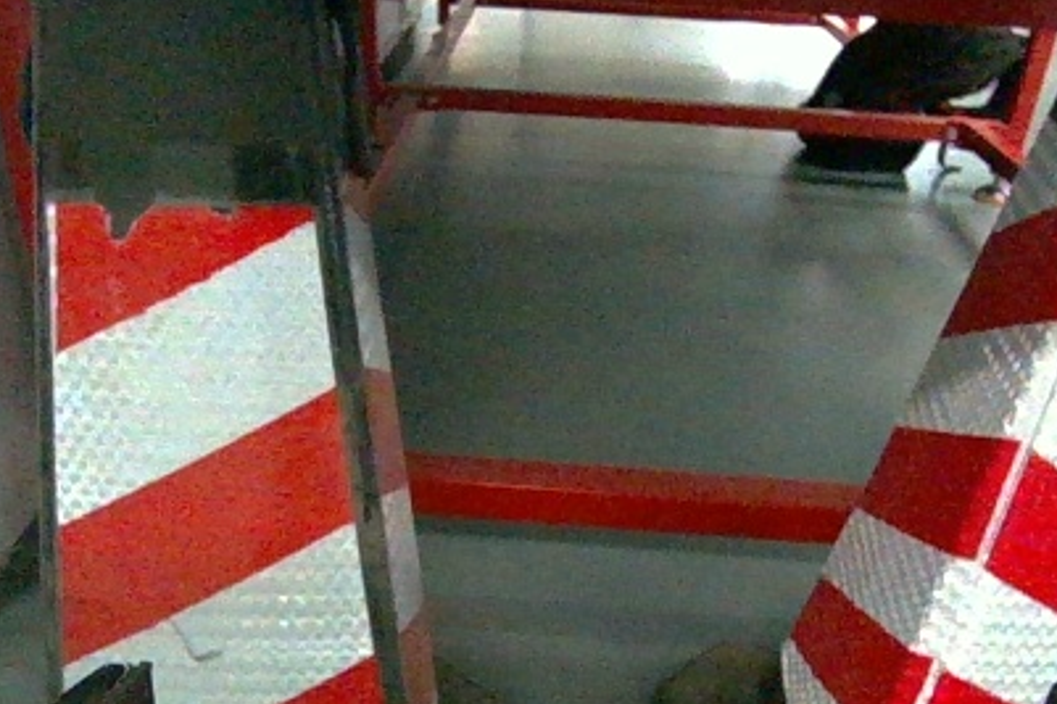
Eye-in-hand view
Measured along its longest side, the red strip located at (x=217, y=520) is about 137 millimetres.
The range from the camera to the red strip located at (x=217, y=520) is 431 millimetres.
